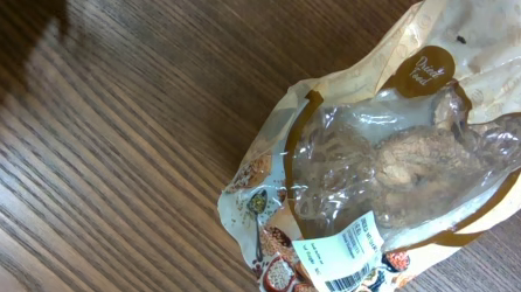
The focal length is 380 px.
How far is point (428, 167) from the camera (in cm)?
15.6
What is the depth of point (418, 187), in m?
0.16
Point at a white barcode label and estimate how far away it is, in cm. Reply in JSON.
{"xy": [341, 256], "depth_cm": 17.4}
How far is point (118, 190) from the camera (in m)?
0.19
